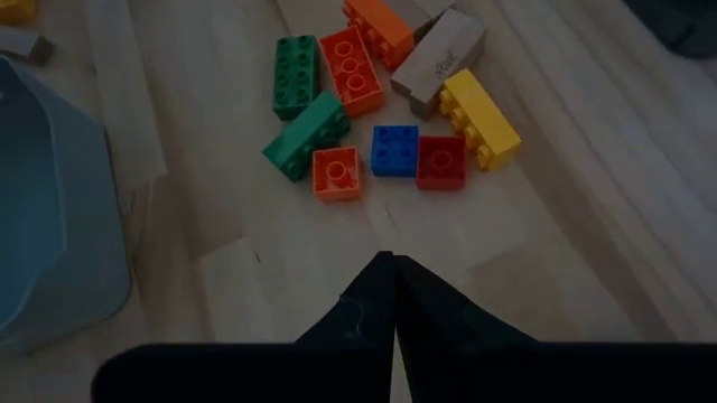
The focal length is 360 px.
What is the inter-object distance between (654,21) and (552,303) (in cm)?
21.9

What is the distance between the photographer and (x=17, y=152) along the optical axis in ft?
1.033

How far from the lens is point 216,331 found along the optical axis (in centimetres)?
25.9

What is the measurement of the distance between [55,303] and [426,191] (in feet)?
0.812

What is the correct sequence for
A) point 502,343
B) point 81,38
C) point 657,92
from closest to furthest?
point 502,343 < point 657,92 < point 81,38

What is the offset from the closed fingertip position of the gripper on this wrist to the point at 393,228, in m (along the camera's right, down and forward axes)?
(0.012, -0.001, 0.150)

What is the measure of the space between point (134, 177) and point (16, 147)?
0.111 meters

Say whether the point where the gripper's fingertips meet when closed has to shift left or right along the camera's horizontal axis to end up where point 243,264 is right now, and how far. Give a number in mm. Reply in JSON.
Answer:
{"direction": "left", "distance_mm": 99}

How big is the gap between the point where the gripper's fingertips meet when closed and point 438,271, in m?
0.146

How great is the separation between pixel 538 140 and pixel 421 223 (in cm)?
10.3

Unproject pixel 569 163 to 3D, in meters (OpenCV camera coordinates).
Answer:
(0.145, -0.028, 0.251)

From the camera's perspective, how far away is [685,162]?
0.785 ft

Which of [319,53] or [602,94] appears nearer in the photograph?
[602,94]

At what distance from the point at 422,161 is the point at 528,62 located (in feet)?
0.396

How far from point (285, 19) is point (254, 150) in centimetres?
12.8

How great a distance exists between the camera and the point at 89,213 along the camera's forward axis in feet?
0.851

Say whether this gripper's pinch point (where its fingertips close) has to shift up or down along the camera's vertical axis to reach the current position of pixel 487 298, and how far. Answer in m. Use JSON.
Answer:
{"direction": "down", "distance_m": 0.043}

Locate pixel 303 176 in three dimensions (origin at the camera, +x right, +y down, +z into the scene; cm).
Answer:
(-4.6, -2.1, 28.0)

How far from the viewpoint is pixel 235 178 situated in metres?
0.290

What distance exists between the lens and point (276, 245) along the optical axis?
269mm

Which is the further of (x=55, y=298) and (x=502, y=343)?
(x=55, y=298)

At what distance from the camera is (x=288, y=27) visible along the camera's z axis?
322 millimetres

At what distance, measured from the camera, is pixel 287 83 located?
0.921 feet

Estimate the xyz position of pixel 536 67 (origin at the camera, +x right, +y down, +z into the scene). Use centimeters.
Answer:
(13.2, -10.4, 27.4)

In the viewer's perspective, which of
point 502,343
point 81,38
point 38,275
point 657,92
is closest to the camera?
point 502,343

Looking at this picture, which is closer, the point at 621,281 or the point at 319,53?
the point at 621,281

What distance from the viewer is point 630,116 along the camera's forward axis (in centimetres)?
25.3
